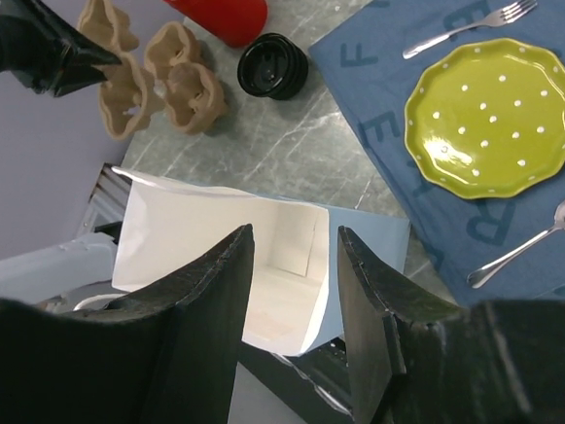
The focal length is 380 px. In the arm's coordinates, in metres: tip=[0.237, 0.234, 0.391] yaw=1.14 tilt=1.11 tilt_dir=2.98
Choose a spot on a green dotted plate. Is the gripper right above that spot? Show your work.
Green dotted plate: at (493, 117)
Spot straight below the gripper: (449, 249)
Offset right in the picture: about 0.062 m
Offset up in the picture: about 0.158 m
Picture right, in the arm's axes = (cos(yaw), sin(yaw)) = (cos(1.14), sin(1.14)) = (0.418, 0.909)
Picture up, in the arm's axes = (-sin(yaw), cos(yaw)) = (-0.909, 0.418)
Move = offset right * picture right + offset up * picture up = 0.062 * (0.418, 0.909) + 0.158 * (-0.909, 0.418) = (-0.118, 0.122) m
New position = tip + move = (0.237, 0.234) + (-0.118, 0.122) = (0.119, 0.356) m
Distance to move = sqrt((-0.118)^2 + 0.122^2) = 0.170 m
Lined up (within 0.02 m)? 0.170 >= 0.02, so no
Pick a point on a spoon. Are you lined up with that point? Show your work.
Spoon: at (542, 238)
Spot straight below the gripper: (449, 249)
Offset right in the picture: about 0.101 m
Offset up in the picture: about 0.011 m
Picture right, in the arm's axes = (cos(yaw), sin(yaw)) = (cos(1.14), sin(1.14)) = (0.418, 0.909)
Picture up, in the arm's axes = (-sin(yaw), cos(yaw)) = (-0.909, 0.418)
Move = offset right * picture right + offset up * picture up = 0.101 * (0.418, 0.909) + 0.011 * (-0.909, 0.418) = (0.032, 0.096) m
New position = tip + move = (0.237, 0.234) + (0.032, 0.096) = (0.269, 0.330) m
Distance to move = sqrt(0.032^2 + 0.096^2) = 0.101 m
Lined up (within 0.02 m)? 0.101 >= 0.02, so no
